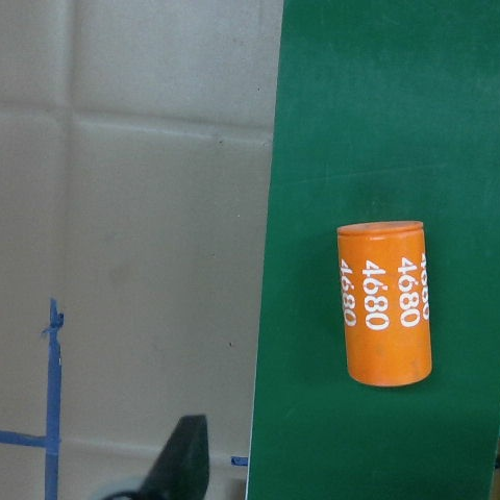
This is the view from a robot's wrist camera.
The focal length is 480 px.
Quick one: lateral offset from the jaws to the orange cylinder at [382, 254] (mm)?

Probably 20 millimetres to the right.

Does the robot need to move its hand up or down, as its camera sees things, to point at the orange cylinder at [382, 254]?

Go up.

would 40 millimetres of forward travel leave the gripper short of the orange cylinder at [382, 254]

Yes.

